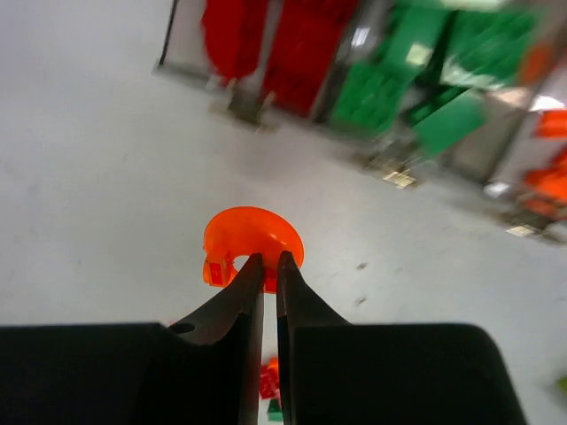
The camera sees point (430, 274) at a depth of 236 millimetres.
From where the picture was taken, point (252, 286) is about 103 millimetres away.
The nearer to the camera, of point (431, 196) and point (481, 104), is point (481, 104).
From the lens, point (125, 142) is about 241 millimetres away.
The picture puts point (157, 269) at a depth of 269 millimetres.
Measured from the camera, point (1, 109) is 247 millimetres away.
